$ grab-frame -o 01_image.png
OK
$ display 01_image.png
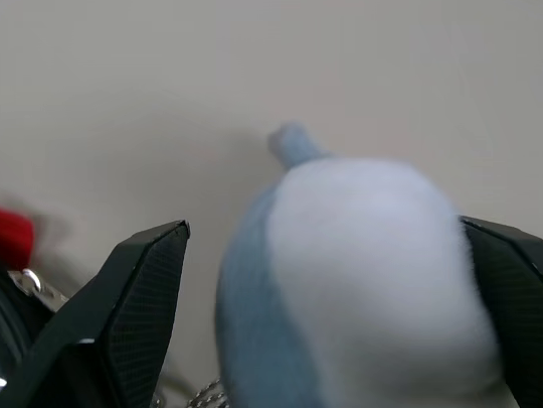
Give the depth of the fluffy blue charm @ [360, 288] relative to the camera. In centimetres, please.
In camera coordinates, the fluffy blue charm @ [360, 288] has a depth of 7.5 cm.
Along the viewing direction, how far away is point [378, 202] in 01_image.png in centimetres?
The picture puts point [378, 202] in 01_image.png at a depth of 8.5 cm.
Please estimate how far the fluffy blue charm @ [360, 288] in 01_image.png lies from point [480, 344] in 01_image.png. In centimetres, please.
In the real scene, the fluffy blue charm @ [360, 288] in 01_image.png and point [480, 344] in 01_image.png are separated by 2.5 cm, point to point.
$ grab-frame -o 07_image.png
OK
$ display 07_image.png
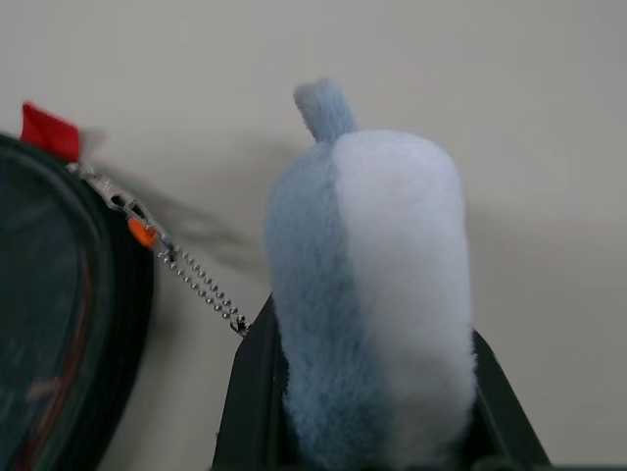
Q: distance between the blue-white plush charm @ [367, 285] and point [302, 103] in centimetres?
Going straight from the blue-white plush charm @ [367, 285] to point [302, 103] covers 4.6 cm.
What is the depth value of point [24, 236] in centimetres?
The range from the camera to point [24, 236] is 13.2 cm.
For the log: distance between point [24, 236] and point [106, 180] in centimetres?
The distance separating point [24, 236] and point [106, 180] is roughly 3.3 cm.
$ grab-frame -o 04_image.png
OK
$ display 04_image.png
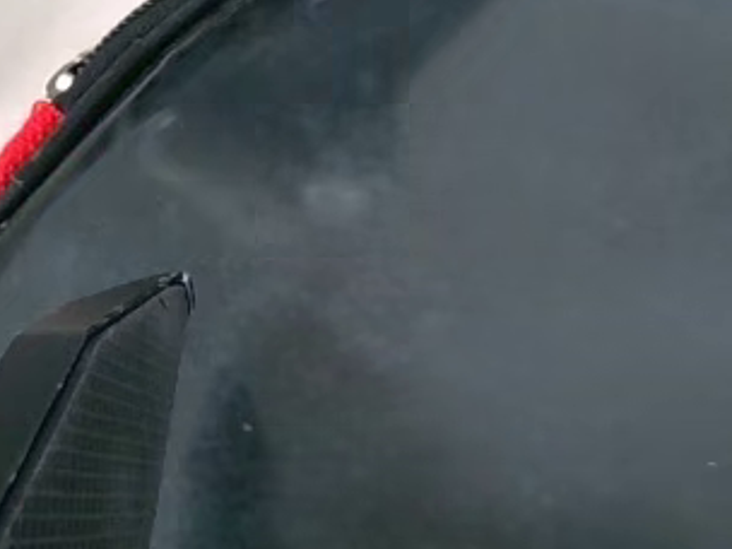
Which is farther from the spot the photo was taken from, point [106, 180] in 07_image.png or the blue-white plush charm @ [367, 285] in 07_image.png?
Of the pair point [106, 180] in 07_image.png and the blue-white plush charm @ [367, 285] in 07_image.png, the one farther out is point [106, 180] in 07_image.png.
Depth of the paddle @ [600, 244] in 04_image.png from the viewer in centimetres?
The z-distance from the camera to the paddle @ [600, 244] in 04_image.png is 11.5 cm.
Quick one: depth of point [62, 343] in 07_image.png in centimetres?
Point [62, 343] in 07_image.png has a depth from the camera of 11.5 cm.
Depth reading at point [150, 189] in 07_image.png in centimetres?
The distance from the camera to point [150, 189] in 07_image.png comes out to 14.9 cm.
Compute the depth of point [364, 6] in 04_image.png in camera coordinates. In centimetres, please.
Relative to the camera, point [364, 6] in 04_image.png sits at a depth of 13.7 cm.
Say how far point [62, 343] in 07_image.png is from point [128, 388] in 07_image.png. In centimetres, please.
Point [62, 343] in 07_image.png and point [128, 388] in 07_image.png sit about 2.5 cm from each other.
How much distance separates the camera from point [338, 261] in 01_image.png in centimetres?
The camera sees point [338, 261] in 01_image.png at a depth of 7.9 cm.
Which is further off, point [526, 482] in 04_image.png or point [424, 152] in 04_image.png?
In terms of distance to the camera, between point [526, 482] in 04_image.png and point [424, 152] in 04_image.png the larger belongs to point [424, 152] in 04_image.png.
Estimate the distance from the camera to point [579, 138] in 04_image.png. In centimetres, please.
The distance from the camera to point [579, 138] in 04_image.png is 12.3 cm.
